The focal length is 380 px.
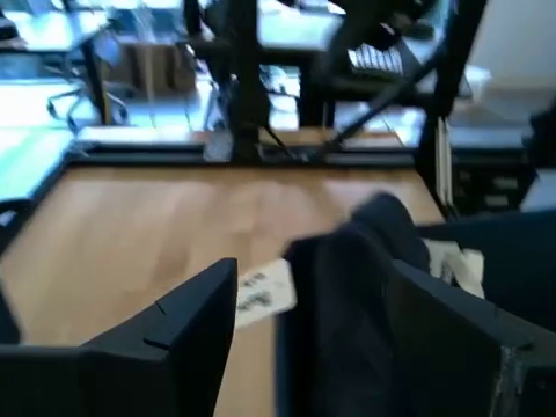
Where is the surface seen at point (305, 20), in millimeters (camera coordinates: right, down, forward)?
(85, -596, 1190)

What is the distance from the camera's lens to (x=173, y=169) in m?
0.78

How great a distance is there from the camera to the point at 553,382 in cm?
4.8

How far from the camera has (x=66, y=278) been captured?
1.769 ft

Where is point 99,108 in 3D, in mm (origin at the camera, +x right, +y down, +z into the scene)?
(-1232, -689, 2532)

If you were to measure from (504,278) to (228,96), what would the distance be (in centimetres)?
54.5

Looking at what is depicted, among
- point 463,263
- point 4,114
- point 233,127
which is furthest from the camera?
point 4,114

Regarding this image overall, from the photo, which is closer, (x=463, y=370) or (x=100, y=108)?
(x=463, y=370)

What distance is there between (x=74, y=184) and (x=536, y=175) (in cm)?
95.3

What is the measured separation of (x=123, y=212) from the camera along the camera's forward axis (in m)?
0.66

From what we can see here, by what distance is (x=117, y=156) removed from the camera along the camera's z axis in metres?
0.79

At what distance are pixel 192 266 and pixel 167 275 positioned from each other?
0.04 metres

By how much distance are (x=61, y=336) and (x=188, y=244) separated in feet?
0.71

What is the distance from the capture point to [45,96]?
10.311 feet

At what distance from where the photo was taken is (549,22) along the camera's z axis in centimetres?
321.6

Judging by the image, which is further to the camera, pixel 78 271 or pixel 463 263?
pixel 78 271

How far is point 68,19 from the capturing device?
2.31 metres

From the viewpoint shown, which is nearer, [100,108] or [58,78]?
[100,108]

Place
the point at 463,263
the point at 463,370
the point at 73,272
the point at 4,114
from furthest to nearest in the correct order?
the point at 4,114
the point at 73,272
the point at 463,263
the point at 463,370

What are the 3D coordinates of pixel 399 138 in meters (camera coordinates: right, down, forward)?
(0.288, -0.167, 0.906)

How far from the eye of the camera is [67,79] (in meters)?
3.14

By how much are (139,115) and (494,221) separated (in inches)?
125.72

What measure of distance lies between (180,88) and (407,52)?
2677 mm
